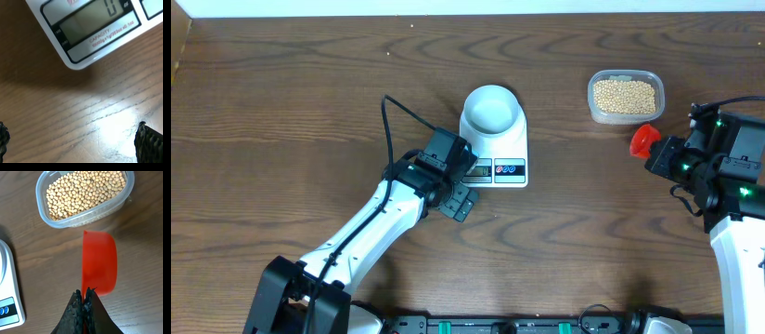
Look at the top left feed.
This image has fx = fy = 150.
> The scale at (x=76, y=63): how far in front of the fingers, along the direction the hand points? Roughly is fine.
Along where the gripper points, the separation between its tips and the scale at (x=76, y=63) is 5 centimeters.
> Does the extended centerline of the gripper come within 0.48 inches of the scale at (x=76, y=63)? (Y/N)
N
